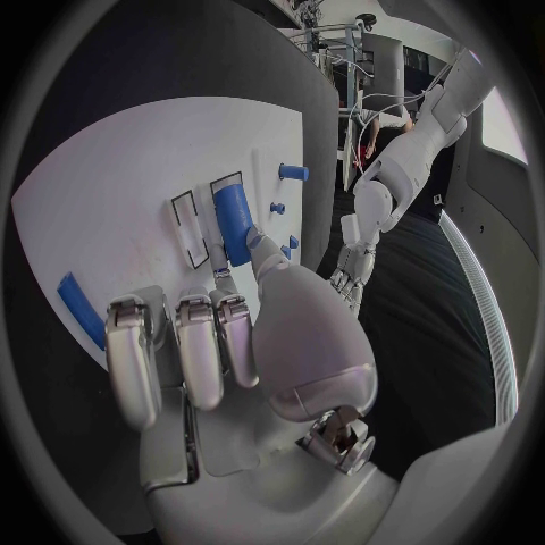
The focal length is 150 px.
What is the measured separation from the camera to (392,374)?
601 mm

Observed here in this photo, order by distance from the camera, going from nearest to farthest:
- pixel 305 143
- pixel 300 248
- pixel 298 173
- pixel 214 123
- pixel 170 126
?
pixel 170 126 < pixel 214 123 < pixel 298 173 < pixel 305 143 < pixel 300 248

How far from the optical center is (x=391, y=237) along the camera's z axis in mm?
1440

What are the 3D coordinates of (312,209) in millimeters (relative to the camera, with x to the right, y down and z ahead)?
(131, -149, 428)

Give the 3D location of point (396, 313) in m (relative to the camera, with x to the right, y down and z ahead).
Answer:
(0.897, 0.236, 0.829)

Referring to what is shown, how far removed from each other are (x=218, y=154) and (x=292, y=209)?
0.19 meters

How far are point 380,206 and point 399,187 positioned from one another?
0.219ft

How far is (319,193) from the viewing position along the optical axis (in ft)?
1.47

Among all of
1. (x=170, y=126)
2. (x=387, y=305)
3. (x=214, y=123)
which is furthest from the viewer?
(x=387, y=305)

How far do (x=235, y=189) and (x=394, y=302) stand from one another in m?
1.25

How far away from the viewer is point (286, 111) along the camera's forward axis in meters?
0.20

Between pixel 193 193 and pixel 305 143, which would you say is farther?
pixel 305 143

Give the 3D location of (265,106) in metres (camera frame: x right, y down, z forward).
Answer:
(-0.005, -0.183, 0.163)

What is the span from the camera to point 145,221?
0.318ft

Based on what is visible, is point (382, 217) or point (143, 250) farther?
point (382, 217)

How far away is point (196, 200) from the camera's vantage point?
0.13 metres

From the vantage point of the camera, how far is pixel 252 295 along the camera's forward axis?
9.72 inches

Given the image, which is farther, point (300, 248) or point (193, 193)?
point (300, 248)

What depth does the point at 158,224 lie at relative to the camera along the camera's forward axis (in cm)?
10.7

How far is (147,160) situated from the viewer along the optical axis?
0.08 m

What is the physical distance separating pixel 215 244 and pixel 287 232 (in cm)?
17.8

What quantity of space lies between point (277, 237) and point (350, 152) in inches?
58.86

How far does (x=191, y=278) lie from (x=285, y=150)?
0.704 ft
